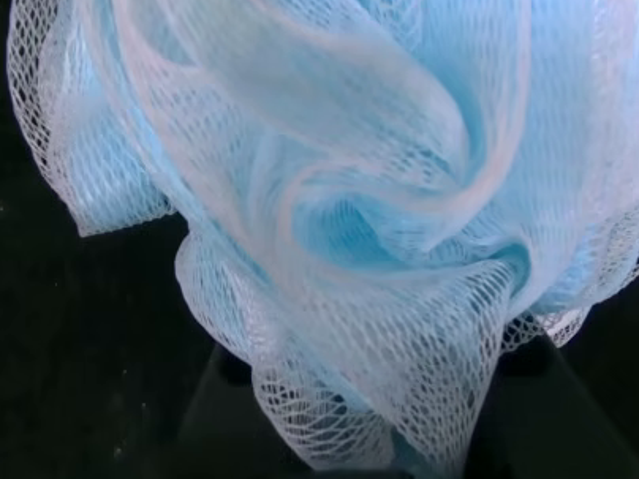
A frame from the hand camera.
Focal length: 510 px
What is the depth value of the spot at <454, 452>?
About 7.0 cm

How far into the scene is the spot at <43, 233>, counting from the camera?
About 12.5 cm

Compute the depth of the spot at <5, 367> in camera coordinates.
About 12.3 cm

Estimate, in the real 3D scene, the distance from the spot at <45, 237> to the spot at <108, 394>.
About 4.2 cm

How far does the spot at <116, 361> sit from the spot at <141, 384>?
About 0.9 cm

